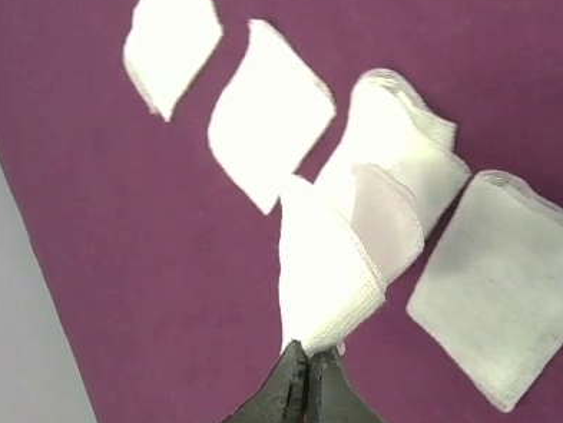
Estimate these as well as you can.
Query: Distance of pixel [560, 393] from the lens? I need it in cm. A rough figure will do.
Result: 16 cm.
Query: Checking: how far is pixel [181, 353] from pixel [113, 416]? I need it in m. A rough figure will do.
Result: 0.17 m.
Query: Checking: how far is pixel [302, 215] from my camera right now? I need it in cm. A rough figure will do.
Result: 13 cm.
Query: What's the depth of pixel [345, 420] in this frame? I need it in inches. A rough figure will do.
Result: 4 in.
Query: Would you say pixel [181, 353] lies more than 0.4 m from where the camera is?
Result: Nope.
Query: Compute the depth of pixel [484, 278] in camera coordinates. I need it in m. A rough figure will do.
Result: 0.17 m.
